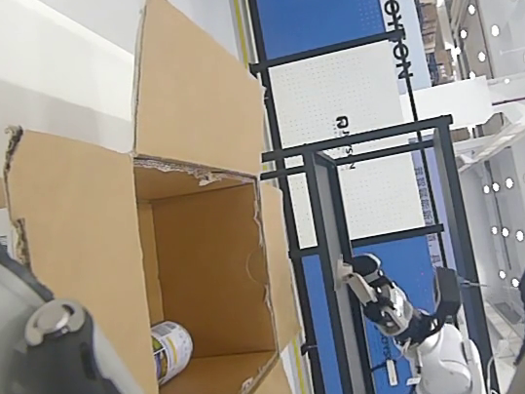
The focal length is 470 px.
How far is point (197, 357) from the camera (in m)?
0.605
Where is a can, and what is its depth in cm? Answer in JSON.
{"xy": [170, 340], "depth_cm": 51.1}
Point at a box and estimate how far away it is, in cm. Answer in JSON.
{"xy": [170, 229], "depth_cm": 62.6}
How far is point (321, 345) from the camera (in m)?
3.320
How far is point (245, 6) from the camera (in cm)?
354.4
